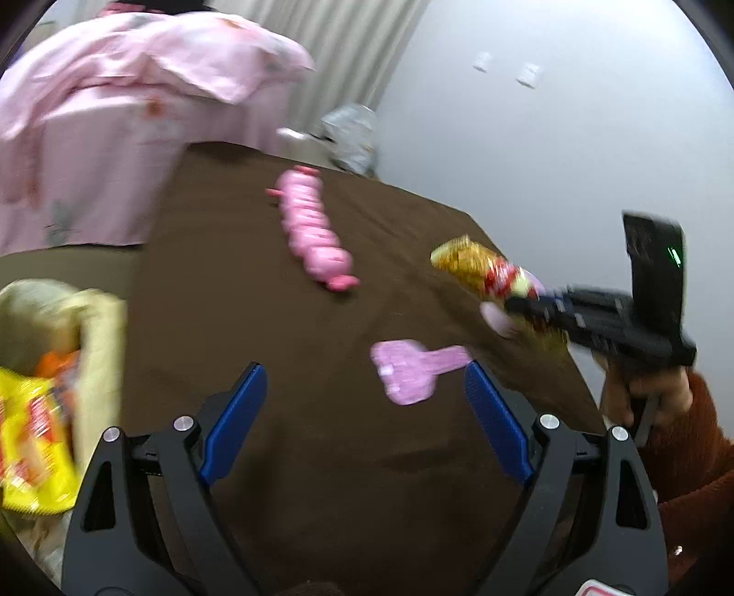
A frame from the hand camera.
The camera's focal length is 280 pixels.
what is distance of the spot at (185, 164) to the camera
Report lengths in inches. 9.5 in
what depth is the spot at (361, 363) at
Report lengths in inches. 7.3 in
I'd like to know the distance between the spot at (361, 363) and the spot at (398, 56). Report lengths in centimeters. 223.8 cm
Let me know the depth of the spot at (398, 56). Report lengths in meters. 1.517 m
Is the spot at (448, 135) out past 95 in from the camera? Nope
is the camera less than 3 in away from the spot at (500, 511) Nope
